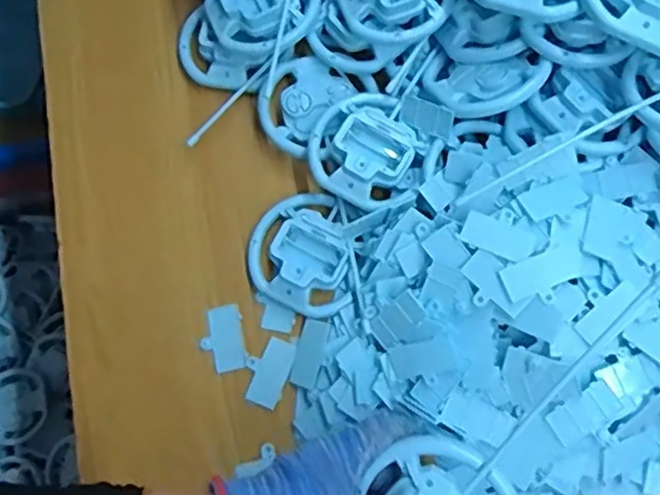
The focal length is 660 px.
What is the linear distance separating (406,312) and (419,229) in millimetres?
65

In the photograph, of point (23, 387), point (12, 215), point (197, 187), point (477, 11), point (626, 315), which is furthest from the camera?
point (12, 215)

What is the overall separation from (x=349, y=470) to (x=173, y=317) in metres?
0.23

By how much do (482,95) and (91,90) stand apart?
0.36 metres

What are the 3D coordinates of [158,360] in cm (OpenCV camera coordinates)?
(-14.4, 9.4, 56.8)

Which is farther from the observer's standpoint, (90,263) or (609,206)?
(90,263)

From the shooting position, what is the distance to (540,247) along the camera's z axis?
0.49m

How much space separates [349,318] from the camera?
54.3cm

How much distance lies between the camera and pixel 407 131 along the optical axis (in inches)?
21.59

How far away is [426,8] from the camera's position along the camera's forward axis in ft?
1.78

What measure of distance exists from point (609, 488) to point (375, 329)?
0.713 ft

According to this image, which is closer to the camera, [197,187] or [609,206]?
[609,206]

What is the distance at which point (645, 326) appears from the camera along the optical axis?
48.6 cm

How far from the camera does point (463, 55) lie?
1.812 feet

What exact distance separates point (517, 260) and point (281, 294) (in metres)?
0.19

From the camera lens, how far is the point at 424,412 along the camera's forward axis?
0.51 meters

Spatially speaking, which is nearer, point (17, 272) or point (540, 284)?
point (540, 284)

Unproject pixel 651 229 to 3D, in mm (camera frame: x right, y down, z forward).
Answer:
(250, -15, 507)

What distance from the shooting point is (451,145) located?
21.18 inches

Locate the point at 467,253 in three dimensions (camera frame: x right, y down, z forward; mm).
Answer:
(105, 3, 501)

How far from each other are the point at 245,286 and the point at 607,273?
0.29 m

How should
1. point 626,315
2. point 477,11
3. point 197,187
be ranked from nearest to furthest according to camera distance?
point 626,315 → point 477,11 → point 197,187

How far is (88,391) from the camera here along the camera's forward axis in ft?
1.85
